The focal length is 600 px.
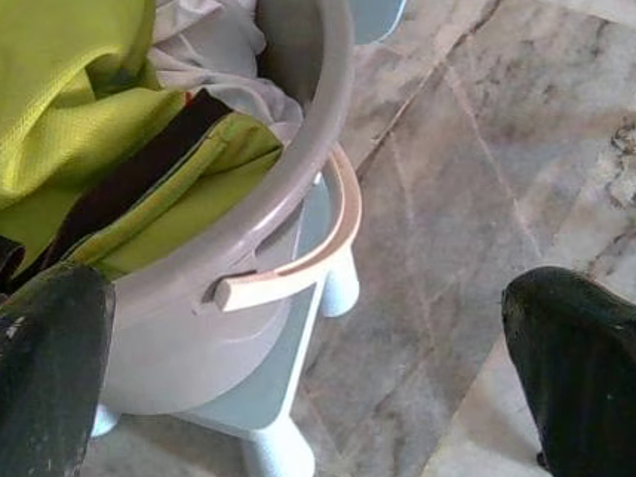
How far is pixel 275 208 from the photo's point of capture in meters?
0.244

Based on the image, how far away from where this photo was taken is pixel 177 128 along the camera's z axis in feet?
0.951

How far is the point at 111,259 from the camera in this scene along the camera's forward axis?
0.268 m

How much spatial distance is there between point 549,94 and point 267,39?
79.2 centimetres

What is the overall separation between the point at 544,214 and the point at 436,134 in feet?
0.700

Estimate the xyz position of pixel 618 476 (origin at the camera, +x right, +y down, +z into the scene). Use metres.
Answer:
(0.036, 0.029, 0.075)

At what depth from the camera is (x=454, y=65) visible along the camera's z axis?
108.8 cm

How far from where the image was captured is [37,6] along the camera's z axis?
11.11 inches

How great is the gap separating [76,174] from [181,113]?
0.062 m

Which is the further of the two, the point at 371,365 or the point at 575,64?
the point at 575,64

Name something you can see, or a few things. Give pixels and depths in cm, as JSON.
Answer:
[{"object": "grey basket", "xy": [297, 91], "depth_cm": 36.7}]

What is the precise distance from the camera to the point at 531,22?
113.5cm

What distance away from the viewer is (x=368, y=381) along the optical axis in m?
0.807

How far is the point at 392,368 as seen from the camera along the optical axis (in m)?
0.817

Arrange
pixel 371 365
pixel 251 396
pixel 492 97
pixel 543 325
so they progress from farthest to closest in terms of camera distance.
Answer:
1. pixel 492 97
2. pixel 371 365
3. pixel 251 396
4. pixel 543 325

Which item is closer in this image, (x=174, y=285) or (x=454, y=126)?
(x=174, y=285)

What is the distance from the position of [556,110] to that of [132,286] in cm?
97.0

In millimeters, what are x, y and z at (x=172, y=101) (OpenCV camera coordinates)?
(-73, -69, 297)
